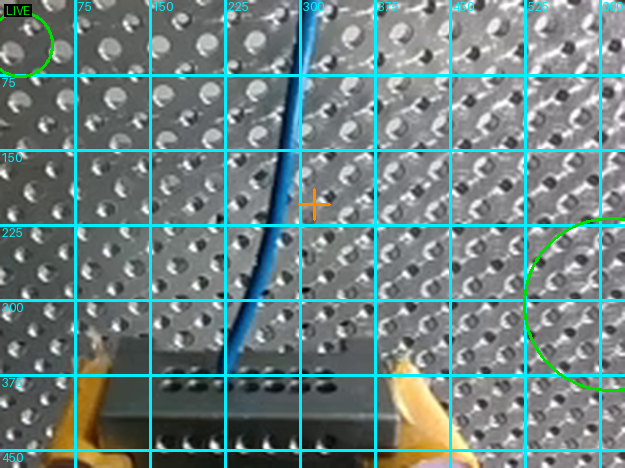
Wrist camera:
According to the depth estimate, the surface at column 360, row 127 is 14 inches from the camera.
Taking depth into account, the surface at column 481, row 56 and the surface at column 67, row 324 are 9 inches apart.
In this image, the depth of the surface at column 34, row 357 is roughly 15 inches.
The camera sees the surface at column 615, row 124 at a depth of 15 inches.
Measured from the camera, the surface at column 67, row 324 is 15 inches away.
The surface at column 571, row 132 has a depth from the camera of 15 inches.
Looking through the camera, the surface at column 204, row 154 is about 14 inches away.
